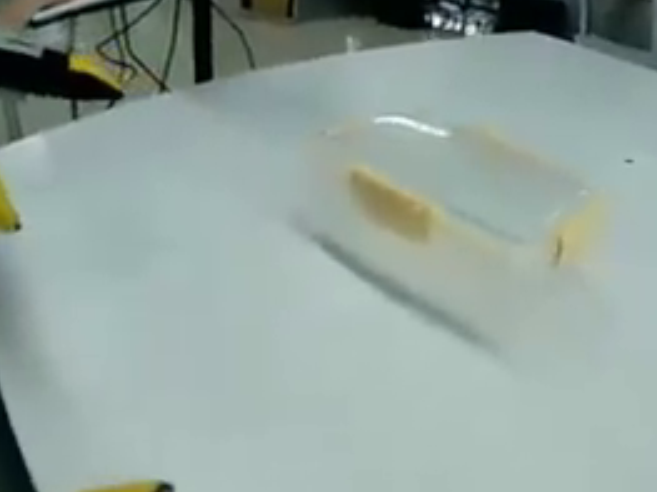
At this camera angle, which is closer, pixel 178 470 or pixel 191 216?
pixel 178 470

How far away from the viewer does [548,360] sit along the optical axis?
272 mm

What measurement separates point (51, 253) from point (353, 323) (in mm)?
239

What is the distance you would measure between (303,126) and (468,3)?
14.675 ft

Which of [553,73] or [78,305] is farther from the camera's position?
[553,73]

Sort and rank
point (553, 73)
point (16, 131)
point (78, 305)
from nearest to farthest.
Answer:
point (78, 305) < point (553, 73) < point (16, 131)

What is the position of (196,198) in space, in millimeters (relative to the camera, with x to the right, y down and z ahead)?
(-110, -38, 425)

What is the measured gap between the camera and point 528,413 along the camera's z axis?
24.3 centimetres

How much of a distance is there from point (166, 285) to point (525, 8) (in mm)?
3932

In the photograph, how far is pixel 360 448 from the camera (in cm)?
23.2

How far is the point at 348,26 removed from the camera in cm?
432.5

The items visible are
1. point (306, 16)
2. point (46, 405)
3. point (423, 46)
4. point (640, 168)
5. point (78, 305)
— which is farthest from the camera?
point (306, 16)

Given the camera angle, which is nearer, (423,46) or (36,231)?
(36,231)

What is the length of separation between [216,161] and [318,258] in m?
0.184

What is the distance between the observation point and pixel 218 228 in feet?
1.276

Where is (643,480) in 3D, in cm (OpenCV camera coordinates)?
(14.4, 11.5, 20.0)

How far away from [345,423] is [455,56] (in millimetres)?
767

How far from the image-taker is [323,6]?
446.8 centimetres

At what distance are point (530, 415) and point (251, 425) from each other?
0.456 ft

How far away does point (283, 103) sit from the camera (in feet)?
2.017

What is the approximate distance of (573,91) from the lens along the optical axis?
28.43 inches

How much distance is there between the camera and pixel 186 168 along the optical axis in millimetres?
472

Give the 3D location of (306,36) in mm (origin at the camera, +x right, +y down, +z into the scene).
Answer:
(-224, -1624, 3891)
